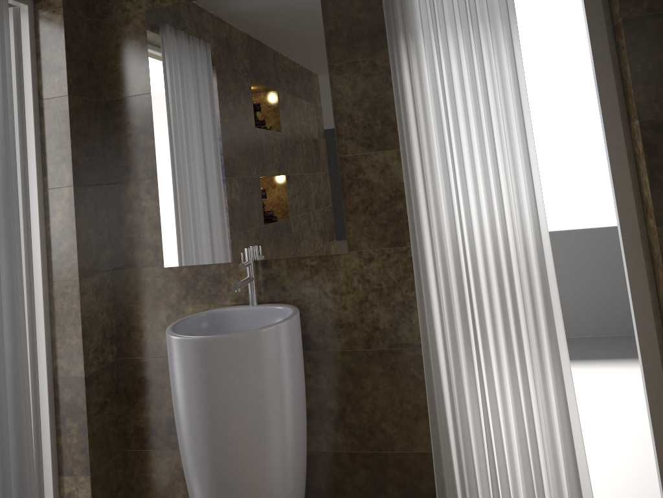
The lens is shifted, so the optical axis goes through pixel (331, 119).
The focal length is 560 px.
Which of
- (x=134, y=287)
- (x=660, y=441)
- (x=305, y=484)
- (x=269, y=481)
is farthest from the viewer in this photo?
(x=134, y=287)

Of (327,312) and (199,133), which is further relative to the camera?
(199,133)

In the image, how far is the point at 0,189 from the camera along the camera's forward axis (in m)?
1.80

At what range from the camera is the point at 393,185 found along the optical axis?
207 cm

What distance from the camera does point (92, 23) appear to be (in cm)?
242

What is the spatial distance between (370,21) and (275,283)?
1.07m

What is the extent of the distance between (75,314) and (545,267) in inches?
68.2

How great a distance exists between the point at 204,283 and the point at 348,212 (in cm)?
65

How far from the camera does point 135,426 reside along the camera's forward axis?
2254 millimetres

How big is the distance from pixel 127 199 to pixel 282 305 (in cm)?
81

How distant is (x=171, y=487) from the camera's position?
2195 mm

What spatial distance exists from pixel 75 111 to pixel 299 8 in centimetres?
99

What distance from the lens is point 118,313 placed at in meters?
2.31

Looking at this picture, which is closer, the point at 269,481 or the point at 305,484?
the point at 269,481

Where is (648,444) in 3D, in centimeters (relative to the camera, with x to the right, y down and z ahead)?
(147, 150, 260)

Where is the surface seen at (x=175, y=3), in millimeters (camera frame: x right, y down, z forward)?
(-656, -490, 2358)

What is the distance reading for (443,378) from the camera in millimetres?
1970

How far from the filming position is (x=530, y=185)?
1.92 m

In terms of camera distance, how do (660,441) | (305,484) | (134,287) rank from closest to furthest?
(660,441) < (305,484) < (134,287)

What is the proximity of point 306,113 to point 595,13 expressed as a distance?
1131 mm

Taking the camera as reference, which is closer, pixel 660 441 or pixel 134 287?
pixel 660 441

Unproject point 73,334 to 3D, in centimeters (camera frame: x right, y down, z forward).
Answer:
(-98, 81, 213)

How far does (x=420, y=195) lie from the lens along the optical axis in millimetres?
2040
